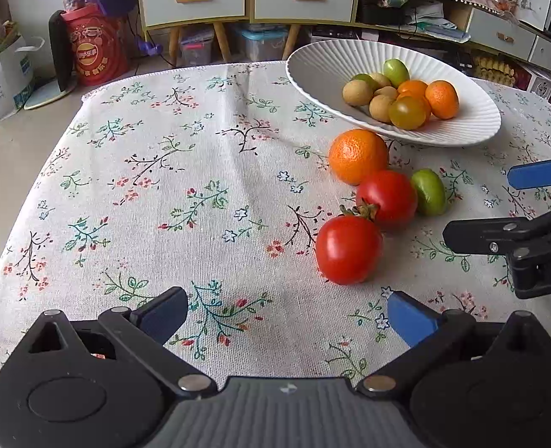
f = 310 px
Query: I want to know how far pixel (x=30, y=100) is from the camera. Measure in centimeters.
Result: 96.4
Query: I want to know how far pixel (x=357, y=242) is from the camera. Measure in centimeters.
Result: 15.3
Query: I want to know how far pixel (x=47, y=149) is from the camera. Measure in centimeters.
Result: 78.0
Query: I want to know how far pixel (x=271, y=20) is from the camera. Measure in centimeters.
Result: 92.9
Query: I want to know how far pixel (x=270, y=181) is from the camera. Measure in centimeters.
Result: 21.9
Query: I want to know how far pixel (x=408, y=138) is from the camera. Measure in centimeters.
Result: 18.6
